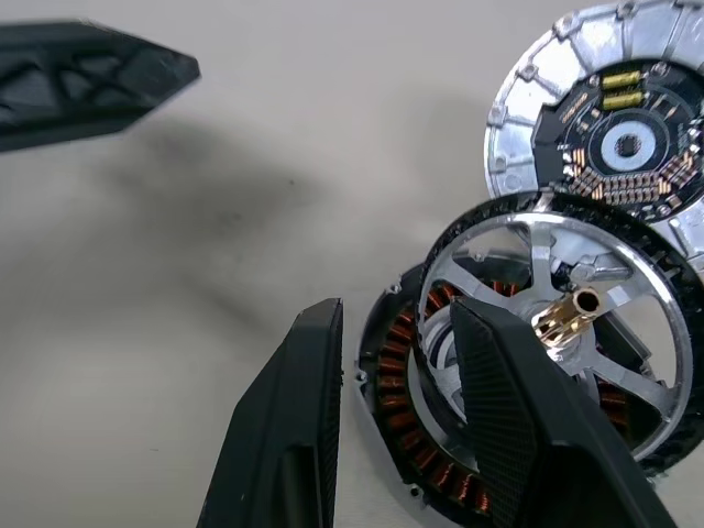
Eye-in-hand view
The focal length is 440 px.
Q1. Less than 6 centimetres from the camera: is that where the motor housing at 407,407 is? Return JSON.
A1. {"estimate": false}

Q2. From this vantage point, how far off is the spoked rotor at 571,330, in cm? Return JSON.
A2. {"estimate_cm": 11.7}

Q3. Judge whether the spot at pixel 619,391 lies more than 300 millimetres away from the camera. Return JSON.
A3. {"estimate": false}

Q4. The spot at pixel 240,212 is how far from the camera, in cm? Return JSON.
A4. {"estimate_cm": 19.5}

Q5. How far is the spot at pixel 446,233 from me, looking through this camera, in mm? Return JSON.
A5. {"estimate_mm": 132}

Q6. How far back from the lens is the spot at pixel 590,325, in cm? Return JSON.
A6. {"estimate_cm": 11.8}

